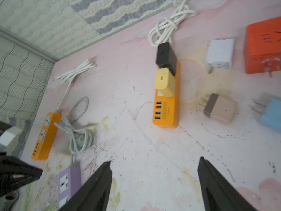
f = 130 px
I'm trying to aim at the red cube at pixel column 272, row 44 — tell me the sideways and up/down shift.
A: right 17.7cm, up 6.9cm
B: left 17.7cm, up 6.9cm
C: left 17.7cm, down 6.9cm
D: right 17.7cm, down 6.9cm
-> A
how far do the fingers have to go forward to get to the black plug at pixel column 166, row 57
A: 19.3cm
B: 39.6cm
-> A
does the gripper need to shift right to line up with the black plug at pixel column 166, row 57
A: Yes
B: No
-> A
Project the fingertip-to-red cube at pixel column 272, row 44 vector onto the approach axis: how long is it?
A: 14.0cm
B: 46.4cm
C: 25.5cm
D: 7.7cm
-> A
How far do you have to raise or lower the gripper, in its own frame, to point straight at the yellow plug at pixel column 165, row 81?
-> Up 0.5cm
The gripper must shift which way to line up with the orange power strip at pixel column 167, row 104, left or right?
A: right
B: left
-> A
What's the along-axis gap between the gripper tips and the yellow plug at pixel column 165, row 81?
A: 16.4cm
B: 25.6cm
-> A
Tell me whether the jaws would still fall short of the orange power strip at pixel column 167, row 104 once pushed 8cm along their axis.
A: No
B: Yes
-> B
